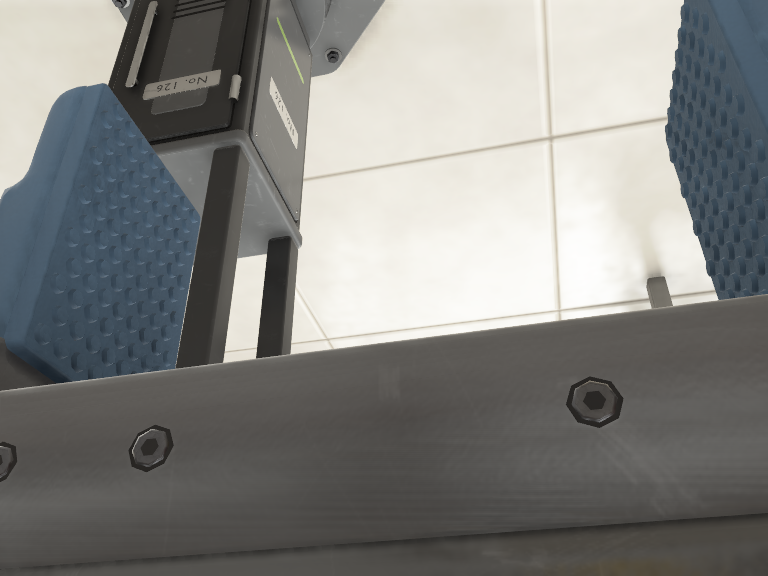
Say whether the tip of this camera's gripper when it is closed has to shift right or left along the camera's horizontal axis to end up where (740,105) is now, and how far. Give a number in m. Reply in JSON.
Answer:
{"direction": "right", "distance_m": 0.043}

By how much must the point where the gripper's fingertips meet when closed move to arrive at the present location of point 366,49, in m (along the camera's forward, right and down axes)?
(0.966, -0.030, -0.340)

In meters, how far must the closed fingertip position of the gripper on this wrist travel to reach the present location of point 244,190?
0.51

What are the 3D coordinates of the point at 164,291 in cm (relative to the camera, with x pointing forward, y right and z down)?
(13.1, -4.1, 0.1)

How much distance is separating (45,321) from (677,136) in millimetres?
106

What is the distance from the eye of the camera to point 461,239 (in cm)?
149.7

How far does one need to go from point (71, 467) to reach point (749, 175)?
0.284ft

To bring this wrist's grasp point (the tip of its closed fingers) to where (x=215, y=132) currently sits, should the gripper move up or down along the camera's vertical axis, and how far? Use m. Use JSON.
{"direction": "up", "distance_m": 0.110}

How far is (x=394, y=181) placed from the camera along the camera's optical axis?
1.34 metres

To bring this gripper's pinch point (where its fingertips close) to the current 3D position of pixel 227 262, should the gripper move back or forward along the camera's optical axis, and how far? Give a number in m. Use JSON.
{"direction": "forward", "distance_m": 0.435}

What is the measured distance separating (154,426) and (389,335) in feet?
5.80

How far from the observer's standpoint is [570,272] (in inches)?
63.09

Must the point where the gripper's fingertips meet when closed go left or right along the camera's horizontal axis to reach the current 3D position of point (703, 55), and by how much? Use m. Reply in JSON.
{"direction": "right", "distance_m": 0.044}

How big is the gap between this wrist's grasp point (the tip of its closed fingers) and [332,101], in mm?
1093

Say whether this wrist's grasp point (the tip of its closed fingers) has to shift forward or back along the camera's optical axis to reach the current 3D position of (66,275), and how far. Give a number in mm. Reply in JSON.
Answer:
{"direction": "back", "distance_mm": 25}

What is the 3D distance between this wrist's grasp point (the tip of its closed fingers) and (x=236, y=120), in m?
0.55

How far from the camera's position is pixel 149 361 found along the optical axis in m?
0.12

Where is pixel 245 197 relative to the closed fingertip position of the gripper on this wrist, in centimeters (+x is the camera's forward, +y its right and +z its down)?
(49.5, -12.6, -4.8)

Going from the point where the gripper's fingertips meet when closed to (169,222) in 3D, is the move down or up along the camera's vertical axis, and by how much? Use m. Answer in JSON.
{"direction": "down", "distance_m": 0.020}

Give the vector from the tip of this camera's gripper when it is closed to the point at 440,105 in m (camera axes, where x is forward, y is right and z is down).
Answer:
(1.062, 0.093, -0.277)
